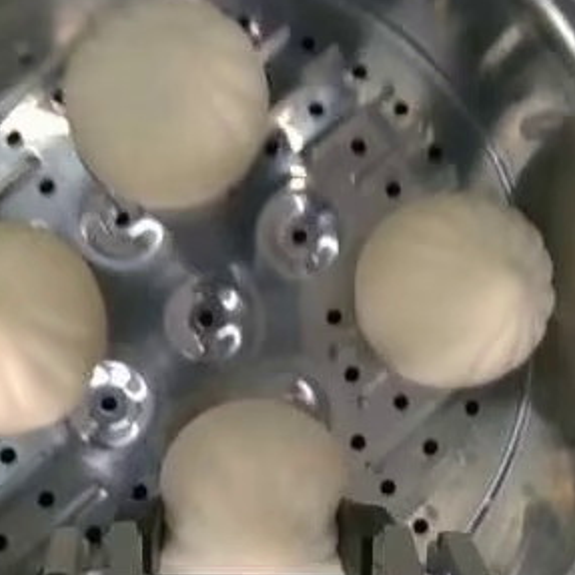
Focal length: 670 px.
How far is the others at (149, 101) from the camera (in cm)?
24.1
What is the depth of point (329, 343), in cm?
27.2
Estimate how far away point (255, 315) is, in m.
0.269
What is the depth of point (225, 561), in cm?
22.1
